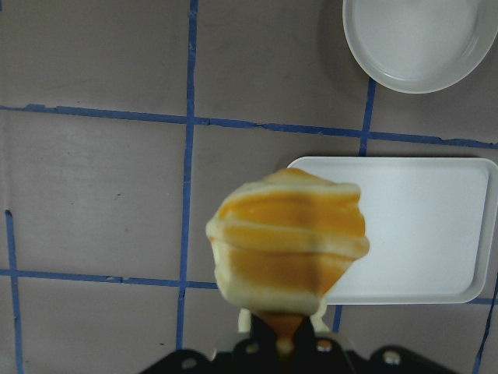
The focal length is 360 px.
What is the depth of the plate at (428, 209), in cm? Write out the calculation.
Real size ≈ 22.0 cm
Edges: (393, 157), (393, 303)
Size in pixels = 303 - 157 = 146 px
Distance from the camera = focal length × real size / size in pixels = 360 × 22.0 / 146 = 54.2 cm
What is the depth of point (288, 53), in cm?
46.1
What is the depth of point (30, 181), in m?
0.485
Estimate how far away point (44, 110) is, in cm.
46.5
